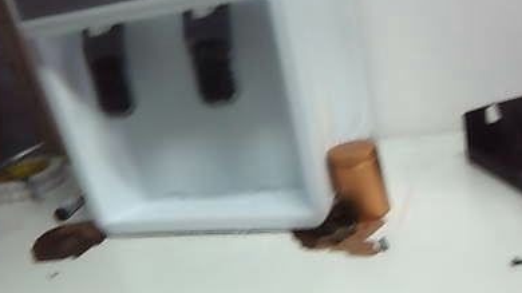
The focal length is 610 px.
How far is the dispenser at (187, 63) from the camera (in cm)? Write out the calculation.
Physical size ≈ 34.3 cm
Edges: (37, 68), (365, 59)
Apparent size = √((365 - 37)² + (68 - 59)²) = 328 px
Distance from the camera = focal length · physical size / apparent size = 610 · 34.3 / 328 = 63.8 cm
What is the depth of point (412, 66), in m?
0.70
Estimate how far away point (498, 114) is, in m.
0.55
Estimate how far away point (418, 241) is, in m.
0.50
